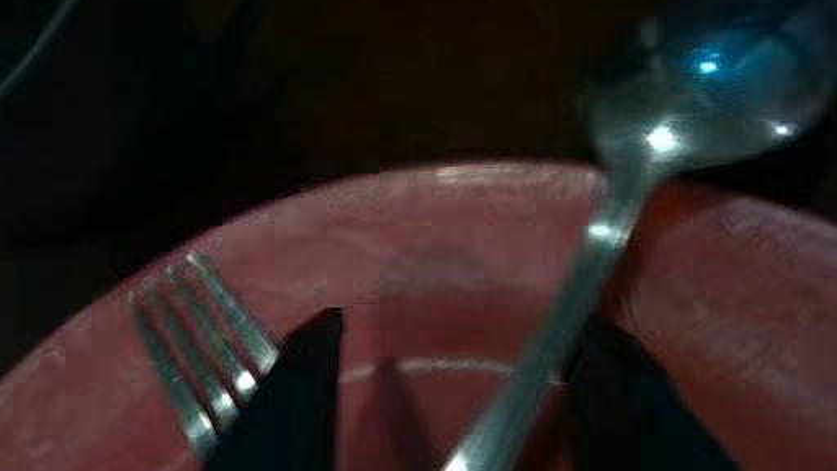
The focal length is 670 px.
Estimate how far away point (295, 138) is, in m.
0.169
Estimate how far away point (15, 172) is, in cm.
12.7
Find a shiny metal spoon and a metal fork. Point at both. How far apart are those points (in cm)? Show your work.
Shiny metal spoon: at (726, 79), depth: about 11.0 cm
Metal fork: at (210, 350), depth: about 11.8 cm
Offset across the image: about 9.9 cm
Depth offset = 11.8 - 11.0 = 0.8 cm
Straight-line distance = sqrt(offset across the image^2 + depth offset^2) = sqrt(9.9^2 + 0.8^2) = 9.9 cm
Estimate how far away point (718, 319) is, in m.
0.100
